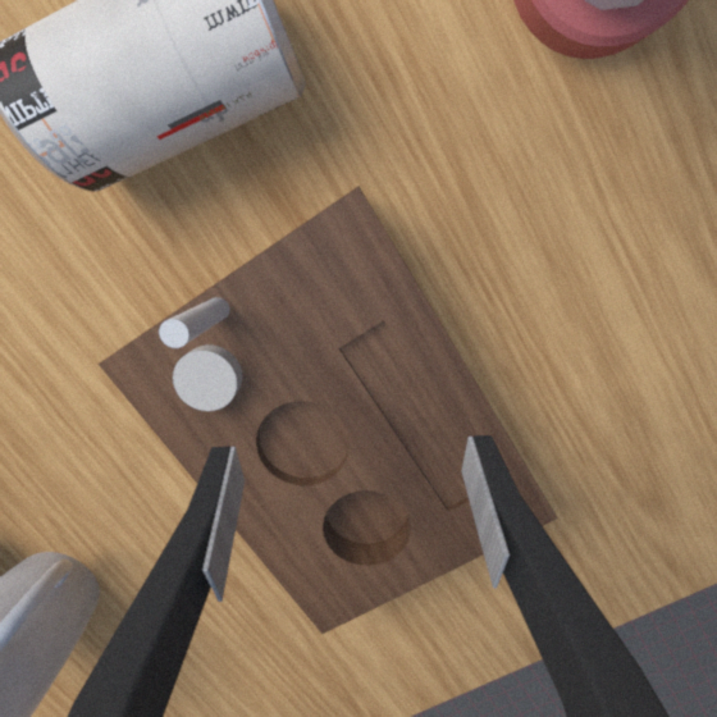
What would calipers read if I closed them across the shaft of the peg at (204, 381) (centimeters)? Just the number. 3.1
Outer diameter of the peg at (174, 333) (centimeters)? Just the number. 1.1
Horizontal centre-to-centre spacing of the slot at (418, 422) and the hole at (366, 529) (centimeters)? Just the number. 7.1
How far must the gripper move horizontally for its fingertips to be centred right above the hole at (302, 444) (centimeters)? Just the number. 5.3
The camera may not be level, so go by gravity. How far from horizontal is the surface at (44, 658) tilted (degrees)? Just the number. 88
